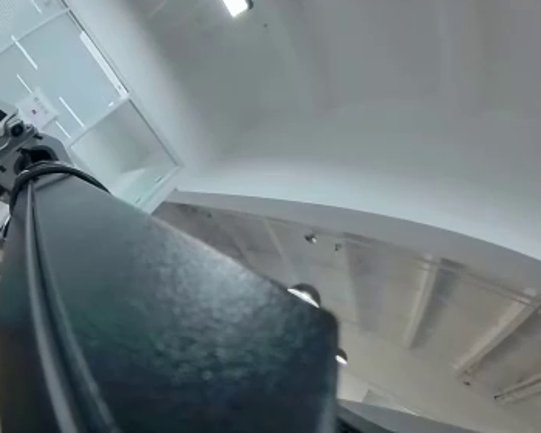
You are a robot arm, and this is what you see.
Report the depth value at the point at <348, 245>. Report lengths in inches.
142 in
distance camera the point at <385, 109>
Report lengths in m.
1.90 m
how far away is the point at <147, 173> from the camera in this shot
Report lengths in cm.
254 cm
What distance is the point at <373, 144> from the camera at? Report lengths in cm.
162 cm
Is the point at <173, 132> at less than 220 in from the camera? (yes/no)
Yes
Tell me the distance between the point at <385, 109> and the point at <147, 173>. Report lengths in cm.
245 cm
